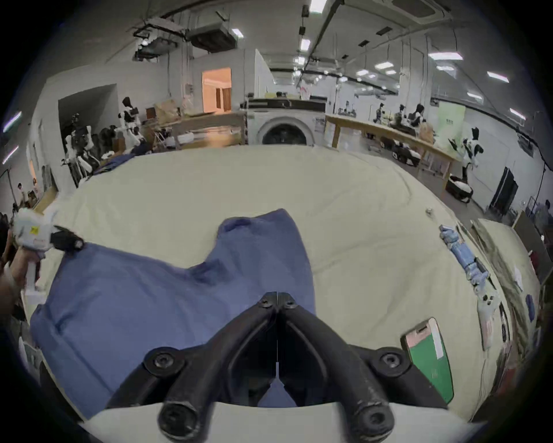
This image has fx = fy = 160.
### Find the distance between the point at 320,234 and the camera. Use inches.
approximately 11.2 in

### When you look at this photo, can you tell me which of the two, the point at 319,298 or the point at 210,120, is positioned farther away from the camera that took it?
the point at 210,120

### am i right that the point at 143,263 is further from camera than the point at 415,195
no

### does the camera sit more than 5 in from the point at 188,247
yes

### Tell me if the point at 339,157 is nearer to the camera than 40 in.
yes

